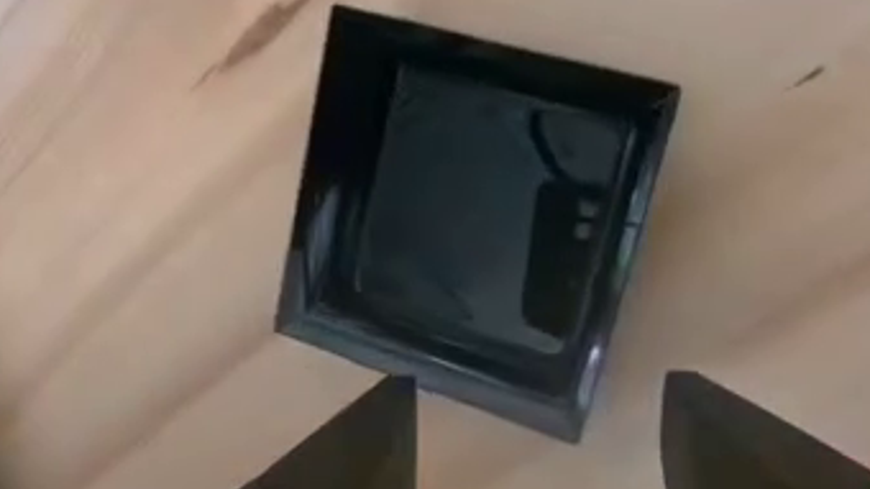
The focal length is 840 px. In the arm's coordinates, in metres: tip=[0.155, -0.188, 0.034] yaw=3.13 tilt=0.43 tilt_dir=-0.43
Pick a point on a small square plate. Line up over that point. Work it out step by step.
Small square plate: at (474, 221)
Where the gripper would land: (615, 337)
Gap right in the image ≈ -0.027 m
Gap up in the image ≈ 0.018 m
Image right, in the arm's axes = (cos(yaw), sin(yaw)) = (cos(3.13), sin(3.13)) = (-1.000, 0.012)
Image up, in the arm's axes = (-sin(yaw), cos(yaw)) = (-0.012, -1.000)
Move = gap right · image right + gap up · image up = -0.027 · (-1.000, 0.012) + 0.018 · (-0.012, -1.000) = (0.027, -0.018) m
Goal = tip + move = (0.155, -0.188) + (0.027, -0.018) = (0.182, -0.206) m
Length of the move = √(0.027² + (-0.018)²) = 0.032 m
Already lined up (within 0.02 m)? 0.032 ≥ 0.02, so no
